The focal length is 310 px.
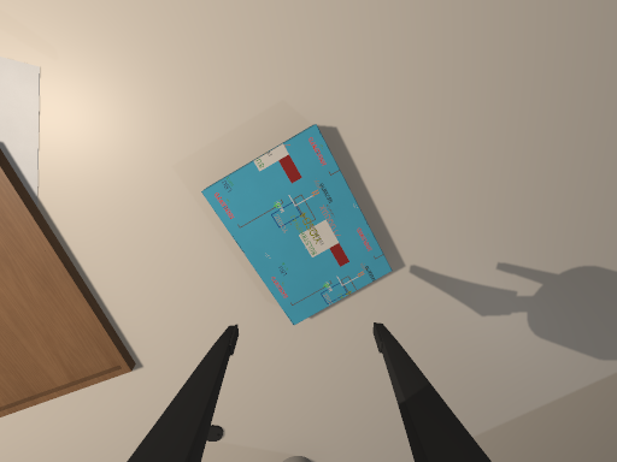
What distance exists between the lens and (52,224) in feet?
1.031

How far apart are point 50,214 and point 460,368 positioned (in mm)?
523

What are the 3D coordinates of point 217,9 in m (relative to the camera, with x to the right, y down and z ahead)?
(-0.080, -0.197, 0.277)

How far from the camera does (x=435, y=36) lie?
0.998 ft

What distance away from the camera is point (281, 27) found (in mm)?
287

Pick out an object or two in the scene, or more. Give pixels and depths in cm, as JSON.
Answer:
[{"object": "key", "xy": [215, 433], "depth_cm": 41.1}, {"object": "box", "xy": [299, 225], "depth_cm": 31.5}]

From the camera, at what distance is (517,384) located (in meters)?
0.451

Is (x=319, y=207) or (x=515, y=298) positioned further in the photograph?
(x=515, y=298)

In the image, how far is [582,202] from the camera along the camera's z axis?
0.376 metres

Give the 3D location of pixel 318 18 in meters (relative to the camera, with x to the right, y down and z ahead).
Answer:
(0.009, -0.196, 0.288)

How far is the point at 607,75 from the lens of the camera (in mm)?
334

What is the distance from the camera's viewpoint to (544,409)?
47.2 cm

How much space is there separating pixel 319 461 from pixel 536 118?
0.521m

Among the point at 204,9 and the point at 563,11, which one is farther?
the point at 563,11

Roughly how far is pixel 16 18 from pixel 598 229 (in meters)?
0.643

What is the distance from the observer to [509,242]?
1.249 ft

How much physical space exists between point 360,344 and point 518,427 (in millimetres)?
307

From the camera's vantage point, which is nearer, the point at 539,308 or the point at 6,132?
the point at 6,132
